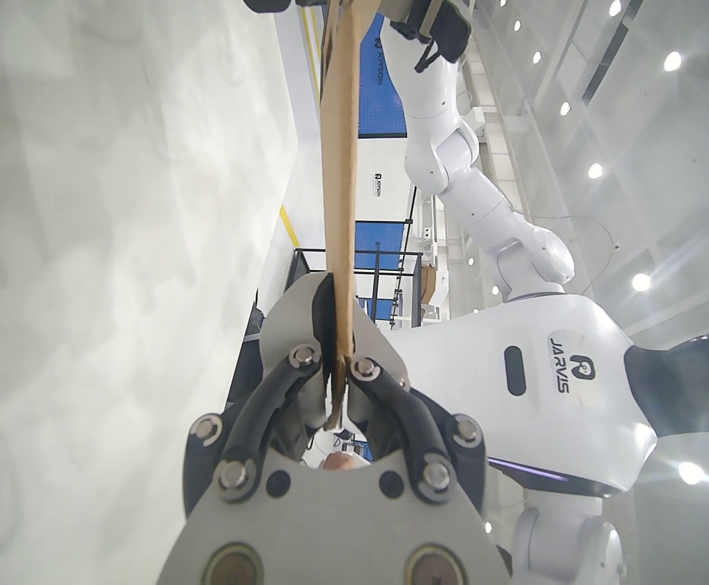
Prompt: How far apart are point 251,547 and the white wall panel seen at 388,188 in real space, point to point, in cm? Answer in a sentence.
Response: The Euclidean distance from point 251,547 to the white wall panel seen at 388,188 measures 391 centimetres.

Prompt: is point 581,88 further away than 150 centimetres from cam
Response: yes

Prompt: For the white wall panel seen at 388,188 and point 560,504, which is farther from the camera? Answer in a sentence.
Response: Of the white wall panel seen at 388,188 and point 560,504, the more remote from the camera is the white wall panel seen at 388,188.

